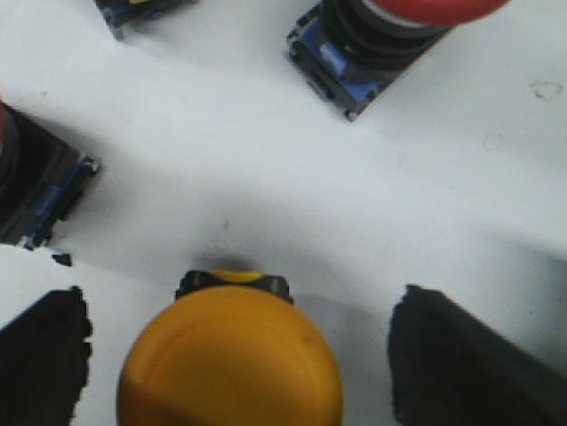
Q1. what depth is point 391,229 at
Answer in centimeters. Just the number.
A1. 18.3

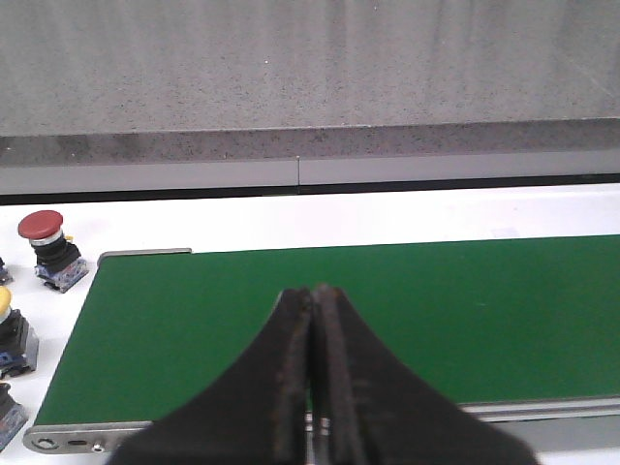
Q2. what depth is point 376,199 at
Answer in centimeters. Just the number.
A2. 57.6

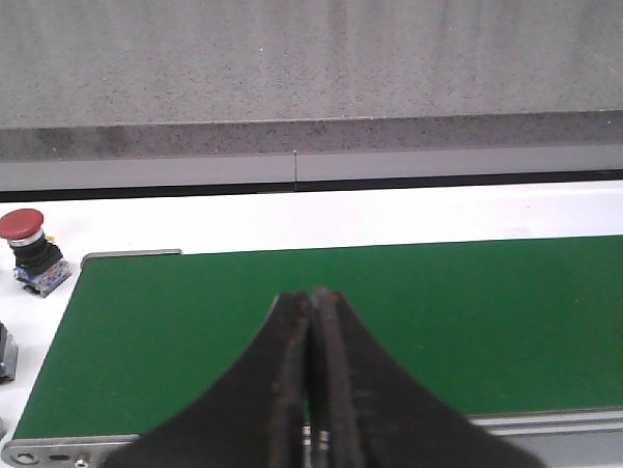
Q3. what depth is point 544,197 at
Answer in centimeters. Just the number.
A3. 56.9

